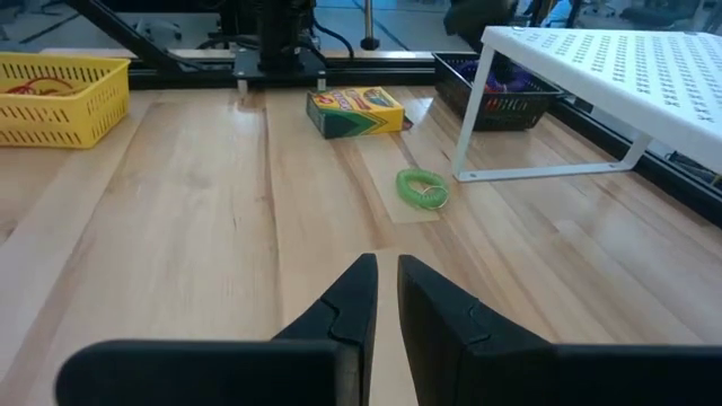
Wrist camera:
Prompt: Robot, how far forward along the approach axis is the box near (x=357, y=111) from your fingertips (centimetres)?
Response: 31.8 centimetres.

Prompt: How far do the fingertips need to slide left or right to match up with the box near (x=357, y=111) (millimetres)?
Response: Left 12 millimetres.

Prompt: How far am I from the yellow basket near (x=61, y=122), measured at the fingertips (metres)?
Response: 0.366 metres.

